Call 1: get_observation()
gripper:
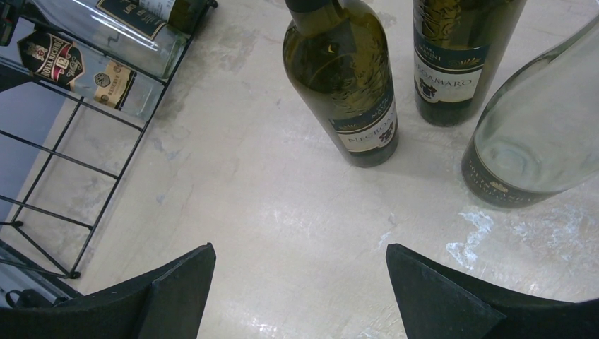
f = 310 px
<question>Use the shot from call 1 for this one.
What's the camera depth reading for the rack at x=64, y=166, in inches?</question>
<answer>22.1</answer>
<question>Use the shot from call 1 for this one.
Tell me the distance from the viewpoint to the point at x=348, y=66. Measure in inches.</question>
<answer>7.5</answer>
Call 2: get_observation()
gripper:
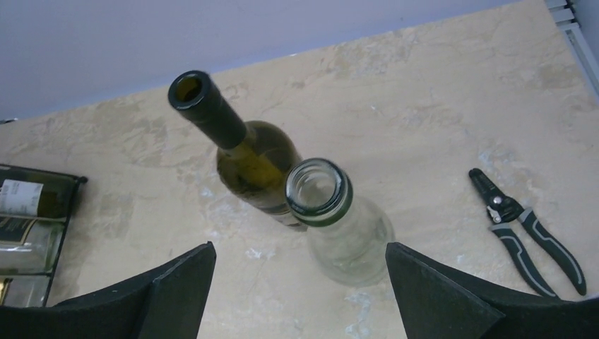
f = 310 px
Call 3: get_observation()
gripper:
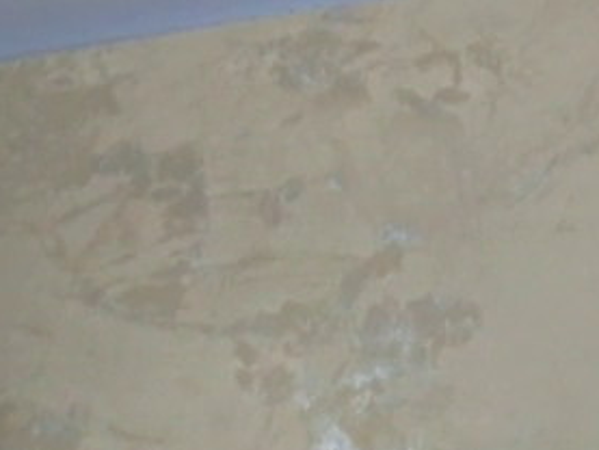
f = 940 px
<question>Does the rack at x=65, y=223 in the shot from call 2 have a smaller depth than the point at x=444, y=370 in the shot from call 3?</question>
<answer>No</answer>
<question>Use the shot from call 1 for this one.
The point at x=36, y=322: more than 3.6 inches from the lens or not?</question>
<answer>No</answer>
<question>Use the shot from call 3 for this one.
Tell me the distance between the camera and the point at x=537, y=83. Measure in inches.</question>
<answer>17.9</answer>
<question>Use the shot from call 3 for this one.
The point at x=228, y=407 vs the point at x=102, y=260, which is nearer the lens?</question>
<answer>point at x=228, y=407</answer>
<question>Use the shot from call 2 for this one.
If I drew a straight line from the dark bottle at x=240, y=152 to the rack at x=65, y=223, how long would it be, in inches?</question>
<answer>18.6</answer>
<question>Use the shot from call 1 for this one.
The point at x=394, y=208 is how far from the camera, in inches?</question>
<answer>13.9</answer>
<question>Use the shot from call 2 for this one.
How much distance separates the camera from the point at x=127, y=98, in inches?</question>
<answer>24.3</answer>
